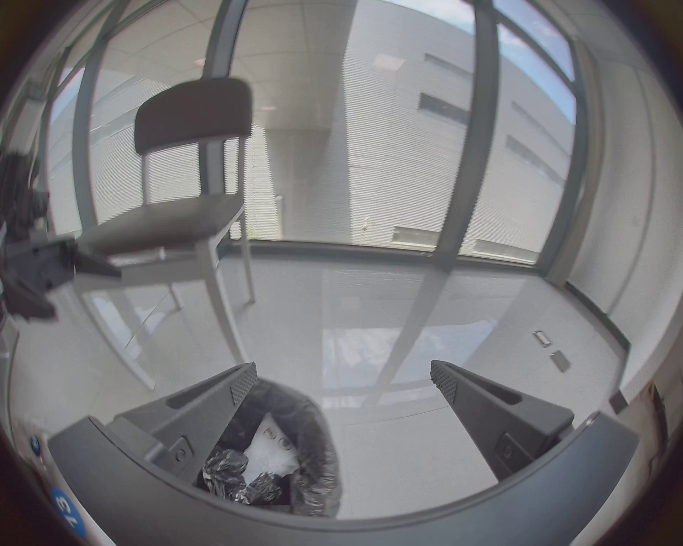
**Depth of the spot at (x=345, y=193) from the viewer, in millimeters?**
Approximately 1007 mm.

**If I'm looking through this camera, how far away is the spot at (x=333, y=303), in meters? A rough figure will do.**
Approximately 0.79 m.

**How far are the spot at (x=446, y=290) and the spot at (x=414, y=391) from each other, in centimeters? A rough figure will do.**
Approximately 67 cm.

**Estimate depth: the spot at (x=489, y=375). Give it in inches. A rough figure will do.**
Approximately 20 in.

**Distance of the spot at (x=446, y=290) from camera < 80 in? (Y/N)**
Y.

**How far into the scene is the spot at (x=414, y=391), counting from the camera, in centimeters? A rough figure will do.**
Approximately 47 cm.

